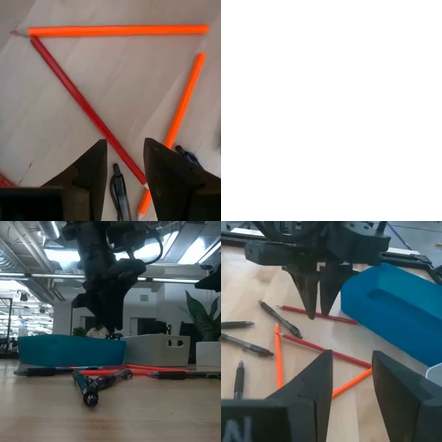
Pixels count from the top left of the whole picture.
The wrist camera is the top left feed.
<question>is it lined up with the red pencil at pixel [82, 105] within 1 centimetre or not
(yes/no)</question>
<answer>No</answer>
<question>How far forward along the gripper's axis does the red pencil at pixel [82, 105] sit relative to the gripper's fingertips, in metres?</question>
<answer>Roughly 0.067 metres</answer>
